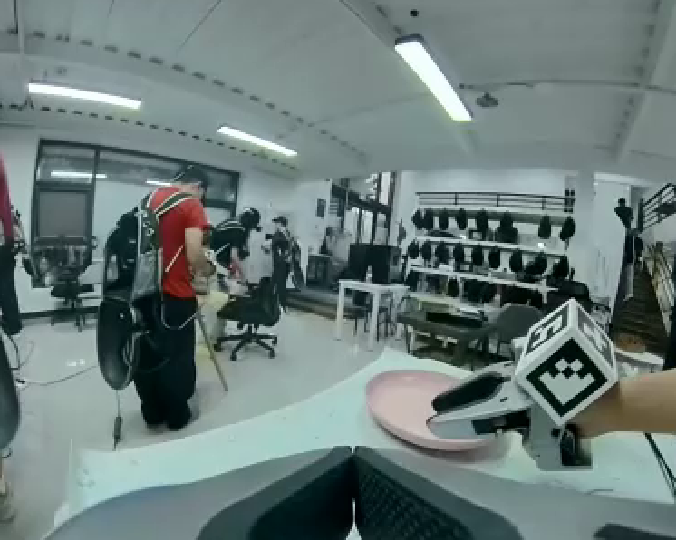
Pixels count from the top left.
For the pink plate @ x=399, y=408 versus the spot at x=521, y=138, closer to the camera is the pink plate @ x=399, y=408.
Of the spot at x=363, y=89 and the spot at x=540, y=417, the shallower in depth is the spot at x=540, y=417.
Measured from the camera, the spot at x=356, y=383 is 0.56 m away.
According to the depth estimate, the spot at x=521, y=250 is 2.75 m from the camera.
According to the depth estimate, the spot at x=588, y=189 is 2.71 m from the camera.
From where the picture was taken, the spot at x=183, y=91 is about 2.53 m away.
